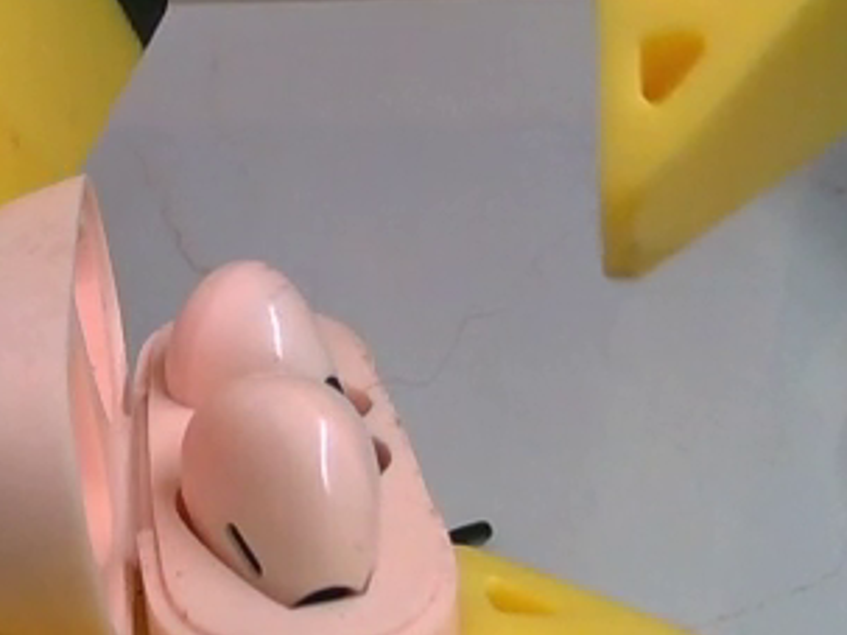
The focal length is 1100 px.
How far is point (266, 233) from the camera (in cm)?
47.3
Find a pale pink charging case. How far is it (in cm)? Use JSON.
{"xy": [18, 468], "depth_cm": 6.0}
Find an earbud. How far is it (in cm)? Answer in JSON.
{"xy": [278, 454], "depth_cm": 6.6}
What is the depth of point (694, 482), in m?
0.337
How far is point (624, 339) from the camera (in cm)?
39.3
